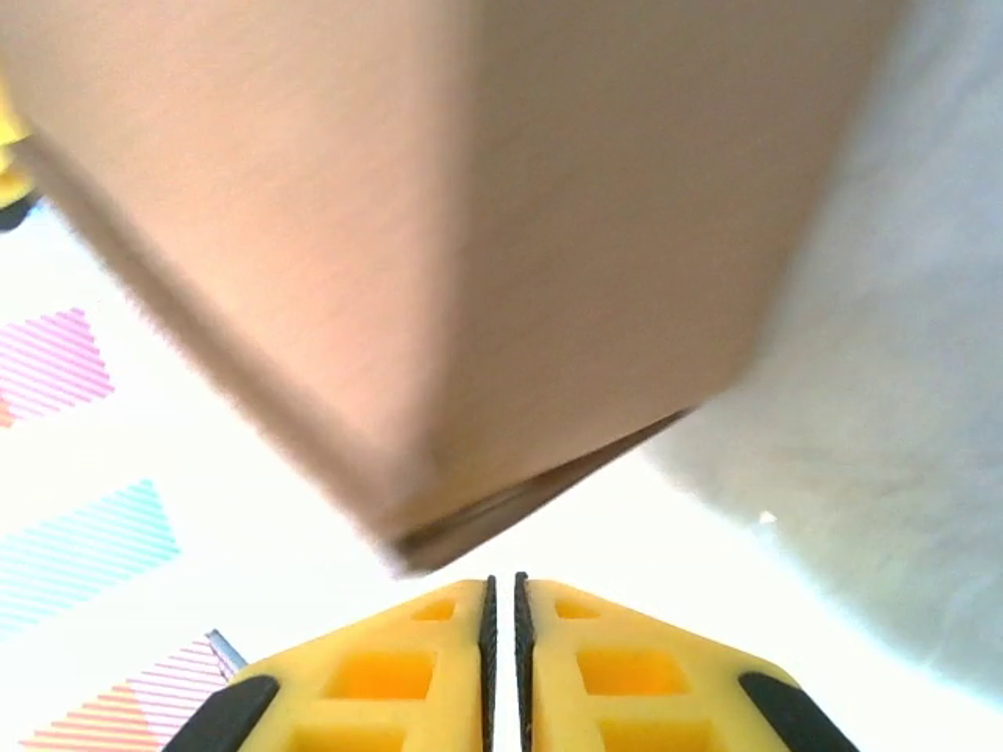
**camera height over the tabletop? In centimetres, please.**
7.5 cm

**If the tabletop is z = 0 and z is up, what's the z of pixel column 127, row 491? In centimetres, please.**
1.7 cm

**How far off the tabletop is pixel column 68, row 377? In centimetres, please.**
2.6 cm

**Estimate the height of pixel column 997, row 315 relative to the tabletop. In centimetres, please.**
0.0 cm

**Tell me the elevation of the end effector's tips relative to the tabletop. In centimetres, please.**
2.9 cm

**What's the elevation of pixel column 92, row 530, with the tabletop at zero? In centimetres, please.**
5.5 cm

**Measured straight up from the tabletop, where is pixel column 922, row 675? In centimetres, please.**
0.0 cm

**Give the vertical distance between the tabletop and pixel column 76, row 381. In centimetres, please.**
2.2 cm

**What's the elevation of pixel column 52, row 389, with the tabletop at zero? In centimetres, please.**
4.1 cm

